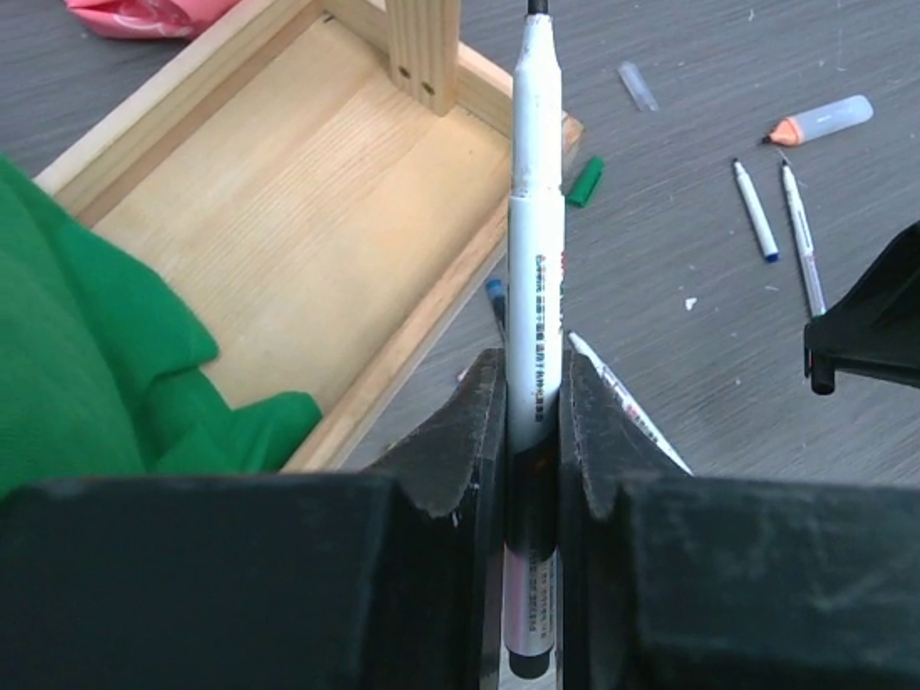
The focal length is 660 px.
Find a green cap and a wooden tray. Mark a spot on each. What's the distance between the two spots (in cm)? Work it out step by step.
Green cap: pixel (578, 196), depth ≈ 47.1 cm
Wooden tray: pixel (322, 213), depth ≈ 44.1 cm
Offset in the image plane ≈ 17.5 cm
Depth offset = 47.1 - 44.1 = 3.0 cm
Total distance = sqrt(offset in the image plane^2 + depth offset^2) = sqrt(17.5^2 + 3.0^2) = 17.8 cm
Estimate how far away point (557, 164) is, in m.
0.111
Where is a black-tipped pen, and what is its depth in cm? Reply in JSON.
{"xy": [538, 10], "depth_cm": 10.8}
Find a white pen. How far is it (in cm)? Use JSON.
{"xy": [768, 247], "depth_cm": 48.1}
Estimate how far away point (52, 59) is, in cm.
45.2
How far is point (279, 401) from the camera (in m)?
0.371
